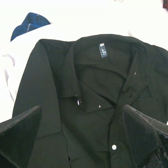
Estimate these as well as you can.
please estimate depth for the white shirt near (0, 80)
Report lengths in cm. No need to be exact. Just the number.
32
Test item: indicate whether the white shirt near (0, 80) is located left or right of the gripper.
left
